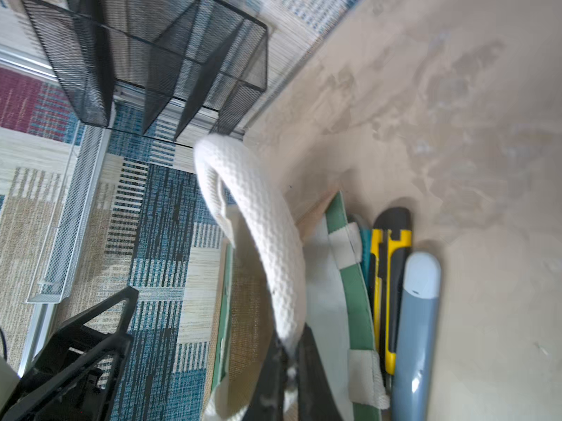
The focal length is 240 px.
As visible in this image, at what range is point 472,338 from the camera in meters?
0.175

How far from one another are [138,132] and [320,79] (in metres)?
0.561

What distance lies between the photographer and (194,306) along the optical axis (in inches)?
28.38

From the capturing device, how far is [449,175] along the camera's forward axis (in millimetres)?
203

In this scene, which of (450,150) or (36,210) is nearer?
(450,150)

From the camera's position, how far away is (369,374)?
215mm

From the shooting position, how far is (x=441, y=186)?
0.207 meters

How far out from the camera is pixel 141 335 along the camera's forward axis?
650 mm

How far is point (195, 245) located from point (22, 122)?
485 mm

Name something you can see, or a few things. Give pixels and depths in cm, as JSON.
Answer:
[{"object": "yellow-and-black cutter", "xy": [390, 276], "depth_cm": 22.3}]

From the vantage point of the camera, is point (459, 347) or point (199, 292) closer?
point (459, 347)

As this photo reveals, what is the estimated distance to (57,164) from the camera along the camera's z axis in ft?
1.977

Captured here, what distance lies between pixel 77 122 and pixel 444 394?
871 mm

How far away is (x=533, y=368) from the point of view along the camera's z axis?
0.475 feet

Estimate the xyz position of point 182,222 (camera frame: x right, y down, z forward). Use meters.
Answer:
(-0.296, 0.035, 0.729)

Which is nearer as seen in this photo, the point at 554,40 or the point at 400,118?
the point at 554,40

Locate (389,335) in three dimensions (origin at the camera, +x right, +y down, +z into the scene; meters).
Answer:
(0.102, 0.109, 0.219)

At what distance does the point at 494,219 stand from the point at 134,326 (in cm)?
77.6
